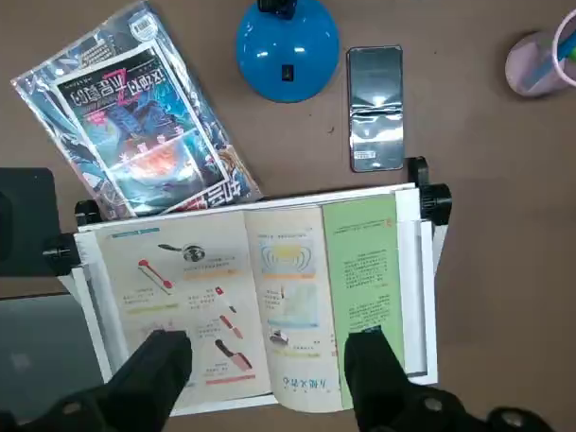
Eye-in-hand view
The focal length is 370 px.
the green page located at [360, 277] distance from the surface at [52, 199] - 45.3 centimeters
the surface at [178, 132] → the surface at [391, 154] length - 29.8 centimeters
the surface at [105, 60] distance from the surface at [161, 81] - 7.1 centimeters
